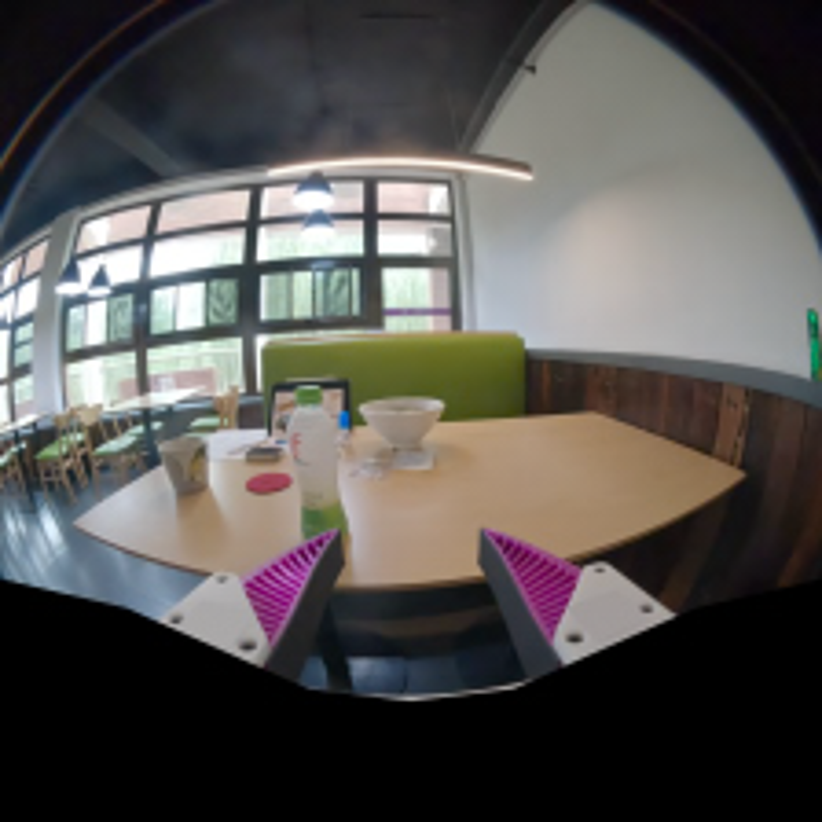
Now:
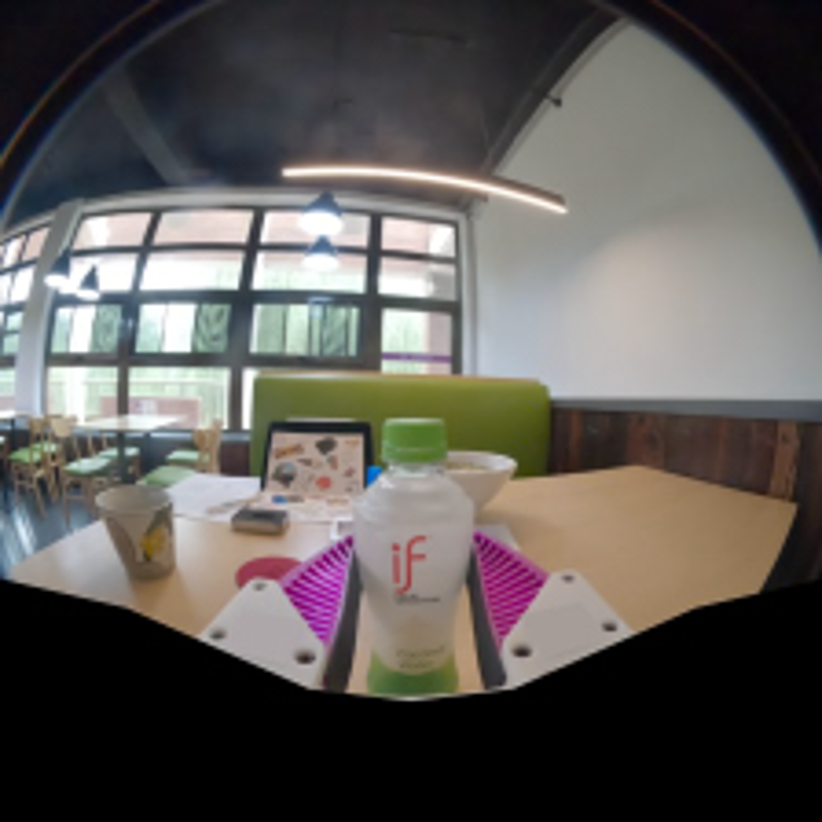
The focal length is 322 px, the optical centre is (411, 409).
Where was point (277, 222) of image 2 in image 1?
[274, 196]
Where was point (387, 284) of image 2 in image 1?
[385, 245]
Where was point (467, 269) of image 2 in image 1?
[462, 227]
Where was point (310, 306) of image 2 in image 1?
[312, 272]
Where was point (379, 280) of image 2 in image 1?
[377, 242]
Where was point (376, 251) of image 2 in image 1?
[372, 215]
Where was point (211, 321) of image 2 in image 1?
[220, 295]
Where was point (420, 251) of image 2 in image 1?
[415, 211]
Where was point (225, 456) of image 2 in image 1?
[243, 417]
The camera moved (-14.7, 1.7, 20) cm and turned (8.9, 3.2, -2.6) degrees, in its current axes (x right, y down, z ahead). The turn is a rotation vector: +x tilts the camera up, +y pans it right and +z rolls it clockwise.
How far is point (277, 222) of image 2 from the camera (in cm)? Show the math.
In image 1: (274, 196)
Lens distortion: too large to triangulate
Depth by eye ~ 280.2 cm
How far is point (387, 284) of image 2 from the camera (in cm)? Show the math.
In image 1: (385, 245)
Lens distortion: too large to triangulate
Depth by eye ~ 320.2 cm
